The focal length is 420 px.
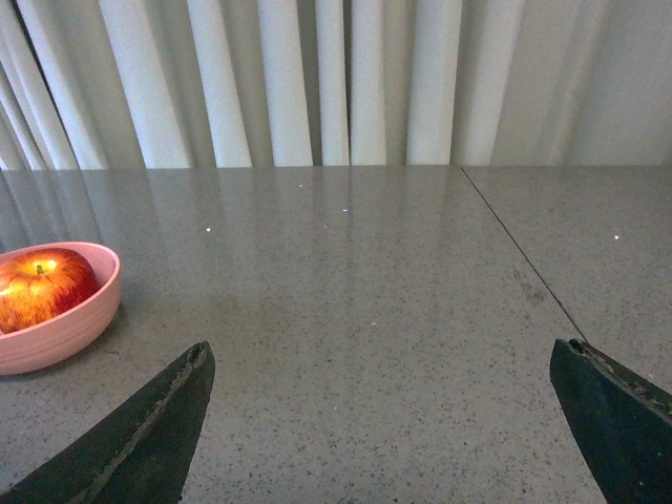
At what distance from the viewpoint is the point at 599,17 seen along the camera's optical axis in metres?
0.607

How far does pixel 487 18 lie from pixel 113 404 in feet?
2.130

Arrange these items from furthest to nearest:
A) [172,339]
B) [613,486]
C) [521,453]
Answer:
[172,339] → [521,453] → [613,486]

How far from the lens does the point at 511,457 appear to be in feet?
0.782

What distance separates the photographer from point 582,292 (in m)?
0.381

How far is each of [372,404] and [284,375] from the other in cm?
6.7

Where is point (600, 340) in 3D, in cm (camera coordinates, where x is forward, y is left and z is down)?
(32.5, -20.7, 6.6)

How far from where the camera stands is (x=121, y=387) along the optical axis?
0.289m

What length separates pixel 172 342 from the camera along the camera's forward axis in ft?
1.078

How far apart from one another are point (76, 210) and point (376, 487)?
1.786 ft

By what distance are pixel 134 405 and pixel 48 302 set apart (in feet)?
0.919

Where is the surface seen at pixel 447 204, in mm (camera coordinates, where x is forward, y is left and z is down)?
(564, -150, -71)

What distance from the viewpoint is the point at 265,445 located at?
24.8 centimetres

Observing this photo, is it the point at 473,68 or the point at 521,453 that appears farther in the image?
the point at 473,68

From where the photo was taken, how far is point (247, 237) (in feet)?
1.594

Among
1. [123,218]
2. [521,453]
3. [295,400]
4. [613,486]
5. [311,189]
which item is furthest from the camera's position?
[311,189]

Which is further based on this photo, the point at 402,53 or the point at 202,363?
the point at 402,53

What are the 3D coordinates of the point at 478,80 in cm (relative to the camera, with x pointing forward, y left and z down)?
(63.6, -21.7, -27.1)

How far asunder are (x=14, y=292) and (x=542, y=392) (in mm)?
373

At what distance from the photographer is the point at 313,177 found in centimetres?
65.8

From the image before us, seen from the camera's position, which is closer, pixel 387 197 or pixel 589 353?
pixel 589 353

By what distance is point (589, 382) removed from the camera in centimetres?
8.6

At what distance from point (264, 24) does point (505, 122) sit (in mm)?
405
